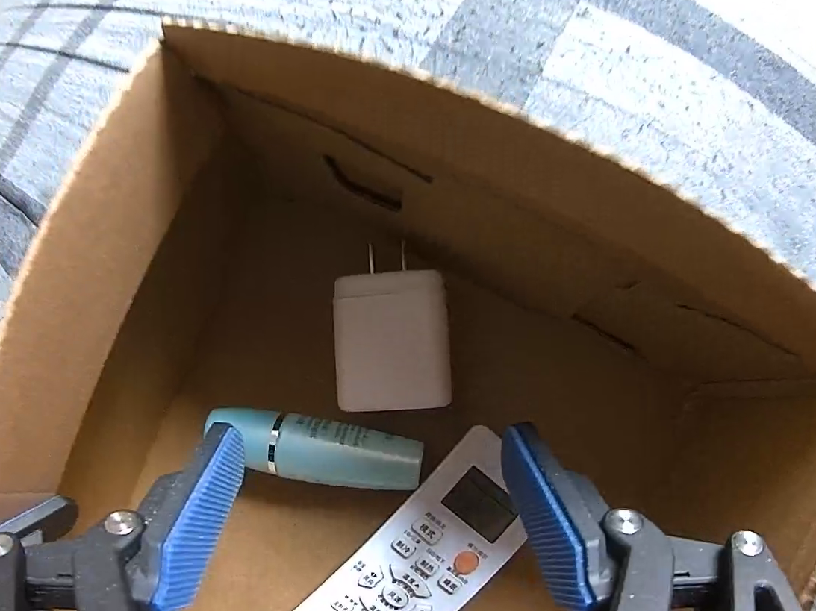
The distance from the camera to the white charger block is 6.5in.
The span of the white charger block from edge to edge is 1.6in.
The brown cardboard box has a depth from the camera of 6.0in.
